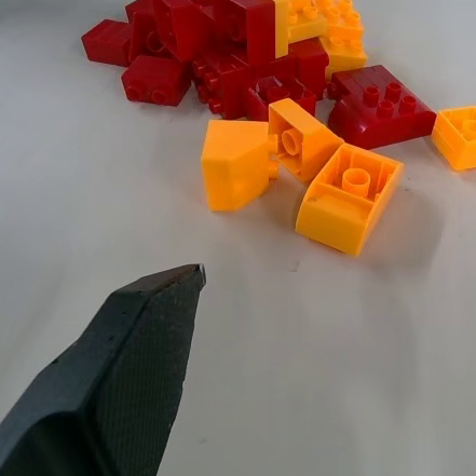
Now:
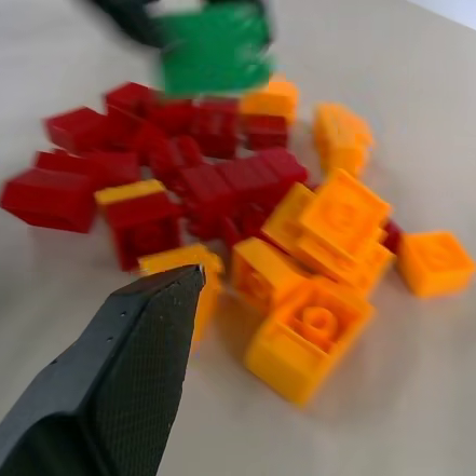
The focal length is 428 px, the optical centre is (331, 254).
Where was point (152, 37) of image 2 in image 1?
out of view
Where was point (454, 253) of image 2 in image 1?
out of view
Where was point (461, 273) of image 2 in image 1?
out of view
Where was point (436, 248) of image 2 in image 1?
[468, 117]
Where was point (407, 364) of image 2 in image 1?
[445, 224]
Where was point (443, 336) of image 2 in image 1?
out of view
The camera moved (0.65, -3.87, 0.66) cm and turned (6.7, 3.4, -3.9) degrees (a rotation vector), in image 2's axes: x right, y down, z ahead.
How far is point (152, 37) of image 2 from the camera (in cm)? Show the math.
Same point in image 1: out of view, so can't triangulate
Depth by eye ≈ 17.5 cm
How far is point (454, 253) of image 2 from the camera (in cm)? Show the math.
Same point in image 1: out of view, so can't triangulate
Depth by eye ≈ 23.4 cm
